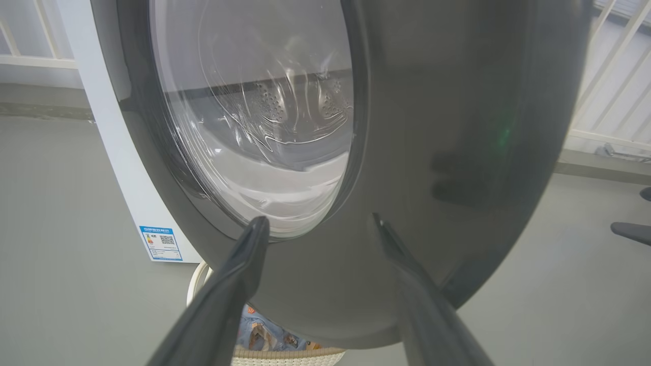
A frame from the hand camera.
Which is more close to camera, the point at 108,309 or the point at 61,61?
the point at 108,309
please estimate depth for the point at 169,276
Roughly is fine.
0.56 meters
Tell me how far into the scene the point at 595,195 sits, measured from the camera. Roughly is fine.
1.21 meters
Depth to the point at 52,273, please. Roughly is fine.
0.51 meters
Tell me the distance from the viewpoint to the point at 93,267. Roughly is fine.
0.54 meters
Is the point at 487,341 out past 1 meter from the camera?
no
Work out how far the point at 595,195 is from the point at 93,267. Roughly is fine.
2.00 meters
